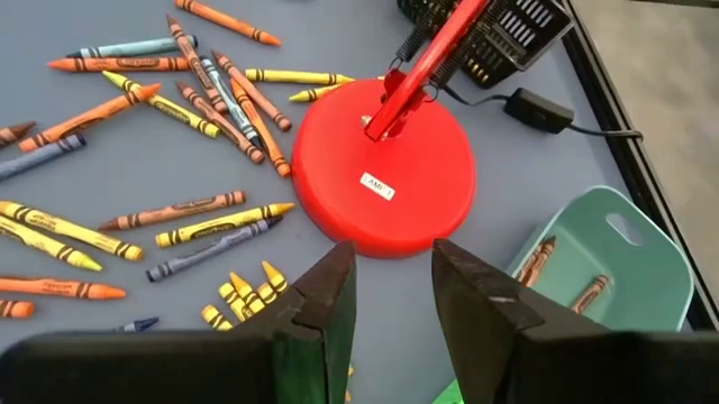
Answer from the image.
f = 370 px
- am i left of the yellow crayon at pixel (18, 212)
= no
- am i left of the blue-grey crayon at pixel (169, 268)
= no
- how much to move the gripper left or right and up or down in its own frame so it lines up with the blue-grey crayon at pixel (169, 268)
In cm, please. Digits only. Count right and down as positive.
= [-13.1, 6.4]
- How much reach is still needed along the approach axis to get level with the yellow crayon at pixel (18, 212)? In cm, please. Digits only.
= 10.5
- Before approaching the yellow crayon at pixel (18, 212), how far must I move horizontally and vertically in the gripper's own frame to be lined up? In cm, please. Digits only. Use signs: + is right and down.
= [-21.7, 2.7]
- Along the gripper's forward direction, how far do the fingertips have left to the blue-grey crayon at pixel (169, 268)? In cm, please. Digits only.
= 10.3
